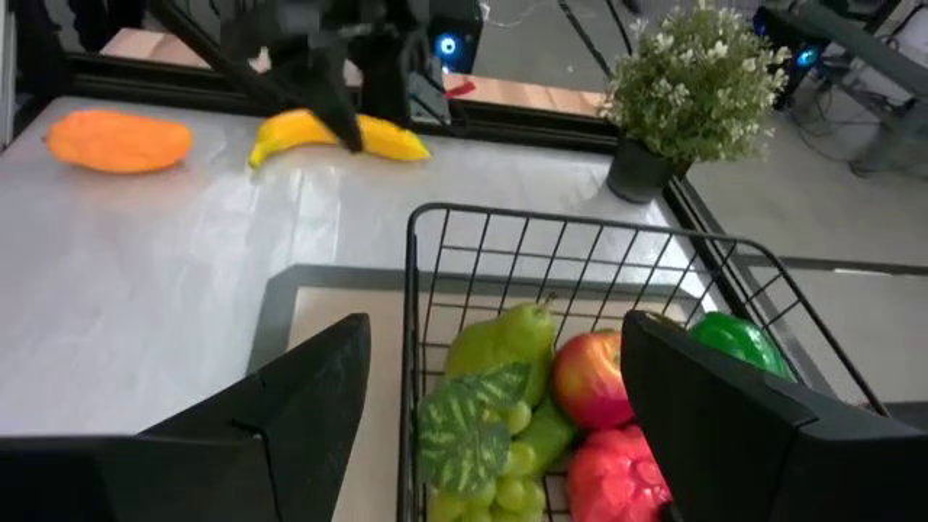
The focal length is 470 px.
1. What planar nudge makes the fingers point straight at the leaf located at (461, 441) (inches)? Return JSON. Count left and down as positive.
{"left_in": 0.4, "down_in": 4.2}
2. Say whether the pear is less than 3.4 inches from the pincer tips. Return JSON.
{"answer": false}
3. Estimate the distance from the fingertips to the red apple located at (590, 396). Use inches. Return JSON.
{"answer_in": 8.2}
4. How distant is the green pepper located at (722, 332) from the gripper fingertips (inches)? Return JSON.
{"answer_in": 10.4}
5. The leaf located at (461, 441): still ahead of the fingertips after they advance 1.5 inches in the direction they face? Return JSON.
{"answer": true}
